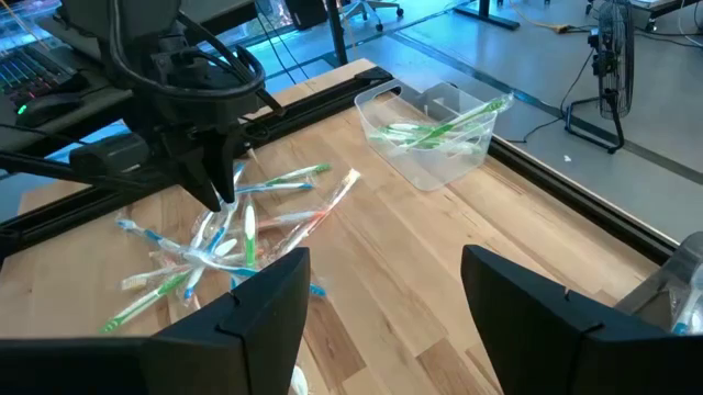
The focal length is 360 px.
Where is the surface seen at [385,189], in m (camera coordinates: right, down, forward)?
(0.040, -0.011, 0.531)

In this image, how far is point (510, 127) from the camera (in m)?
1.983

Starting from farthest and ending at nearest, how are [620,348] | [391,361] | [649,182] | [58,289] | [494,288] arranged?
[649,182]
[58,289]
[391,361]
[494,288]
[620,348]

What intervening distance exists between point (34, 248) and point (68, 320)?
197 millimetres

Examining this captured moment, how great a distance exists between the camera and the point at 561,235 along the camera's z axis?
42.4 cm

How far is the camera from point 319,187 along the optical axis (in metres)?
0.555

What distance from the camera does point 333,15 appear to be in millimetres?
2578

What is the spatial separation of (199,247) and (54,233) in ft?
0.969

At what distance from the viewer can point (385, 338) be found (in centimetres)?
36.9

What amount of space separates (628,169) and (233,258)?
6.007ft

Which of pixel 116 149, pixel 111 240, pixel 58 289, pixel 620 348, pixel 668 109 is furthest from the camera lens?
pixel 668 109

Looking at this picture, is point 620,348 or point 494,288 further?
point 494,288

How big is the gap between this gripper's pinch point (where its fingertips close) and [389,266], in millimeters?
331

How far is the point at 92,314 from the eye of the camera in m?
0.446

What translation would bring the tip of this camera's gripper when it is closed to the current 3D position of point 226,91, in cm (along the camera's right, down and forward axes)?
(-11.1, -9.9, 15.9)

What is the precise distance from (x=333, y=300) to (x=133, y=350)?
1.284ft

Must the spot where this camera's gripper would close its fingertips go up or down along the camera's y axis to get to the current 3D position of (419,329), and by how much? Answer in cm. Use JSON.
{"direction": "down", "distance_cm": 12.0}

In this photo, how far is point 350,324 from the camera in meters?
0.385

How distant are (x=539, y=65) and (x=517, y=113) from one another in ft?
2.108

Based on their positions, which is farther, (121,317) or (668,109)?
(668,109)

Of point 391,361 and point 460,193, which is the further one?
point 460,193

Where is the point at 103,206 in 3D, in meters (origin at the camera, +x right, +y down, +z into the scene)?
(-0.424, 0.017, 0.584)

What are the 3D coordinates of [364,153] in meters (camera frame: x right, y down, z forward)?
(0.010, -0.074, 0.601)

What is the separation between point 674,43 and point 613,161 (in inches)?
56.26

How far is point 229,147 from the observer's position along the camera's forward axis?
340 millimetres

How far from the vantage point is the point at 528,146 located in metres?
1.842

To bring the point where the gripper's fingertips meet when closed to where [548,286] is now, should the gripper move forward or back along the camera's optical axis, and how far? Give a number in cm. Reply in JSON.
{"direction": "back", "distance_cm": 3.4}
